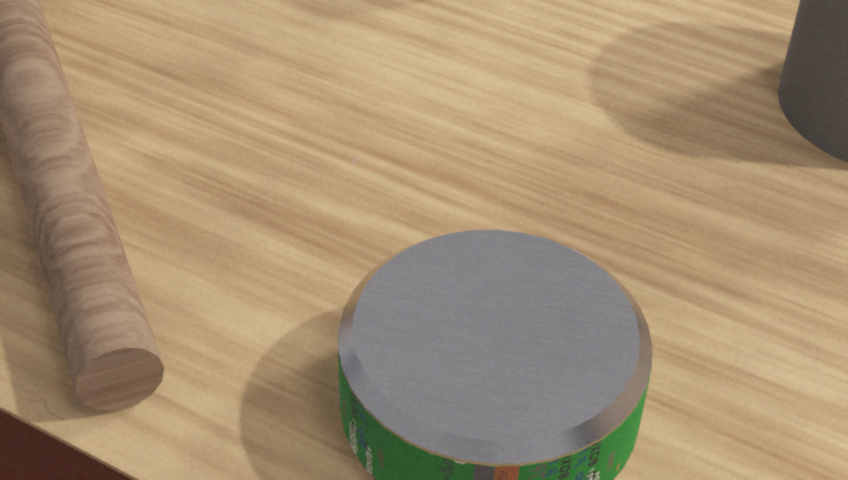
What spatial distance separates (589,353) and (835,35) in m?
0.165

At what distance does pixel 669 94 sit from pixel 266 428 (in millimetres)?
209

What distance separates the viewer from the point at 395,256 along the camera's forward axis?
1.232 ft

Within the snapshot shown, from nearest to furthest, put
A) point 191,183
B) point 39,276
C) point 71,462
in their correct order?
point 39,276 → point 191,183 → point 71,462

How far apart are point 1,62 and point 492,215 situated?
178 mm

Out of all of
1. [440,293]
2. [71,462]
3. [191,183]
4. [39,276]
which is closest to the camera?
[440,293]

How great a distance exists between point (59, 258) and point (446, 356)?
122 mm

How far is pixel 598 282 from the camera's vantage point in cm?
36.9

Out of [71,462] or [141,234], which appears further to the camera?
[71,462]

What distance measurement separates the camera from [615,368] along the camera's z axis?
0.346 meters

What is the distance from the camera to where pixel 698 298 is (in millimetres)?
415

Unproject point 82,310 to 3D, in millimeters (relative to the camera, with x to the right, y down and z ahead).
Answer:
(-96, 20, 372)

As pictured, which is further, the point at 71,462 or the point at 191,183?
the point at 71,462

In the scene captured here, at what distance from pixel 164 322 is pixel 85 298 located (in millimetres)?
34

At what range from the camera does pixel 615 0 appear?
21.14 inches

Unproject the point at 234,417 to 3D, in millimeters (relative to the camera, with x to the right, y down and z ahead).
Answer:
(-54, 50, 377)

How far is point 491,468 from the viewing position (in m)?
0.329

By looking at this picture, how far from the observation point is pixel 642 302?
1.355ft

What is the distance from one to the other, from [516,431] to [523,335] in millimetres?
33

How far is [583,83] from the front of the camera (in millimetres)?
496

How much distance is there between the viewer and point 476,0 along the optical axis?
0.535 meters

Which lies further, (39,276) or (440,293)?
(39,276)

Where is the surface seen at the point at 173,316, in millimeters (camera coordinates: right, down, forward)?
(-76, 23, 405)
